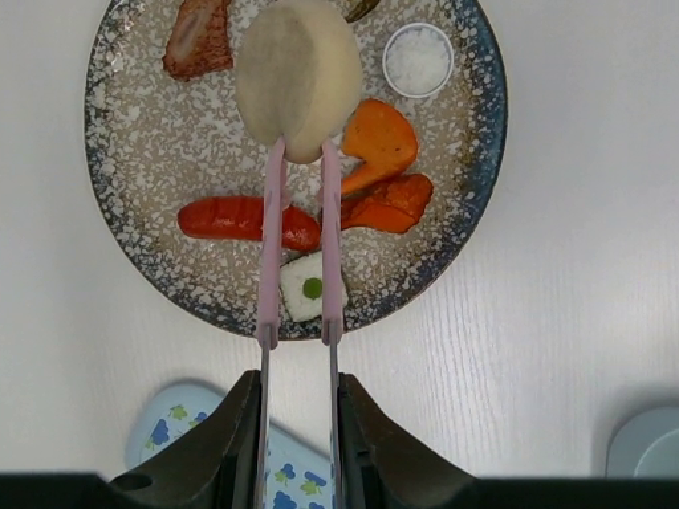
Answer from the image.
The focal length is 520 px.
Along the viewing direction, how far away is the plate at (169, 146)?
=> about 34.9 cm
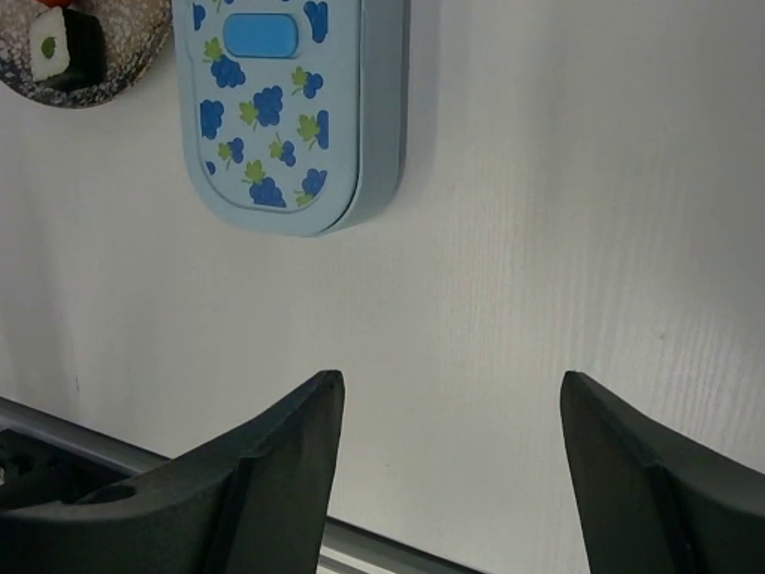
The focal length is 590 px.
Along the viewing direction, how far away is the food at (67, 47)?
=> about 35.0 cm
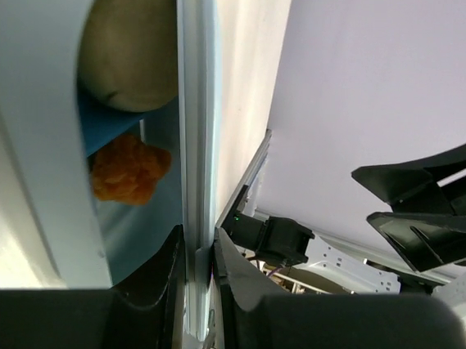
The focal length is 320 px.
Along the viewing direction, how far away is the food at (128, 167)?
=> about 16.0 cm
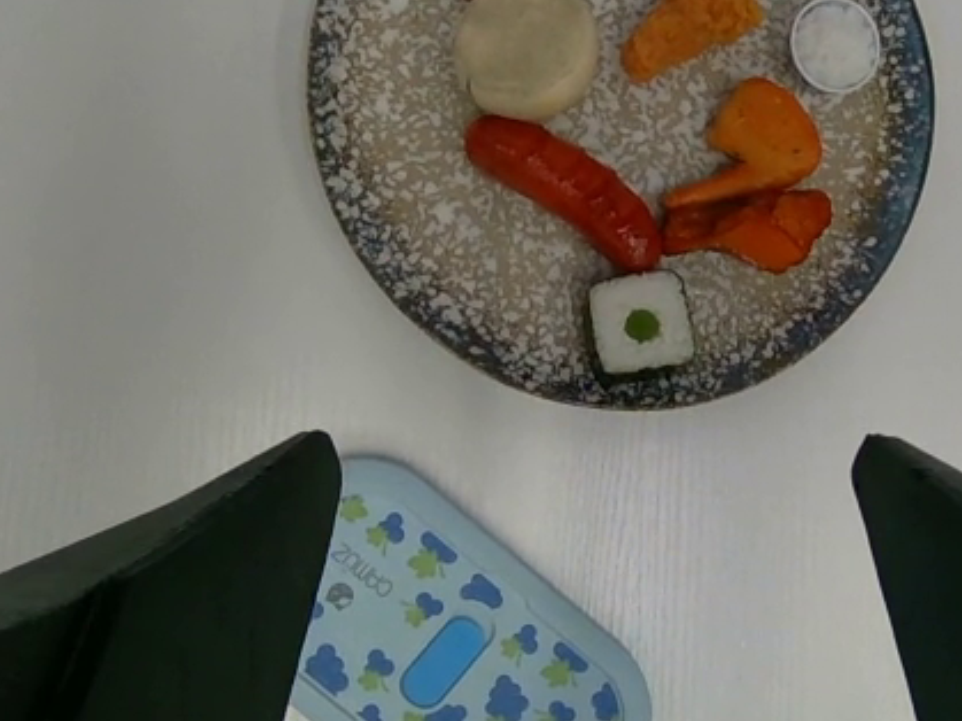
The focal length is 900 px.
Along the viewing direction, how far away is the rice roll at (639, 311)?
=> about 36.6 cm
